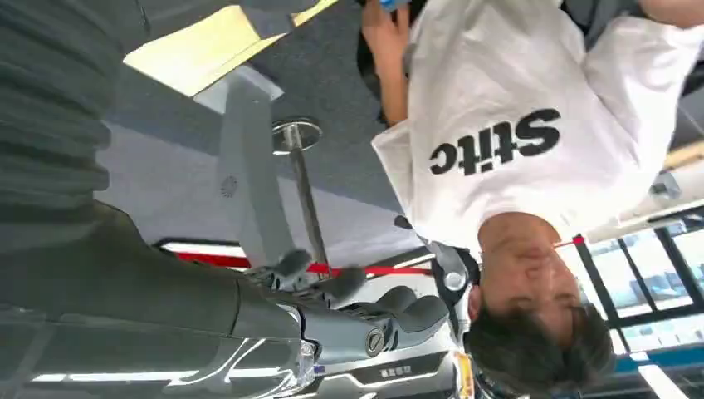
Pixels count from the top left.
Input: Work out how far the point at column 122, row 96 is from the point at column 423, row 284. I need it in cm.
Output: 629.8
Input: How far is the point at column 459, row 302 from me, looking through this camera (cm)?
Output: 166.8
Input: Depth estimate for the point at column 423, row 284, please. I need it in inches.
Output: 276.7
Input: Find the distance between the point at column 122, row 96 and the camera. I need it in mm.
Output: 1610
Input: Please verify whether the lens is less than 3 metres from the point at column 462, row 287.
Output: yes
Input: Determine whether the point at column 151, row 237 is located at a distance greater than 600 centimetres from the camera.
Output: no
